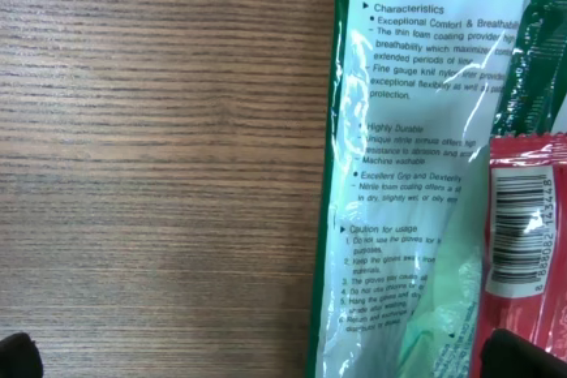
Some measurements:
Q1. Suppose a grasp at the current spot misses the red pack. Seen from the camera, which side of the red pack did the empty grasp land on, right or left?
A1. Left.

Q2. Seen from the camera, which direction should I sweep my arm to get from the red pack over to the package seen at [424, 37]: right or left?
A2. Left.

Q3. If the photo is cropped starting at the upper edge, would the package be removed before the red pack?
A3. Yes.

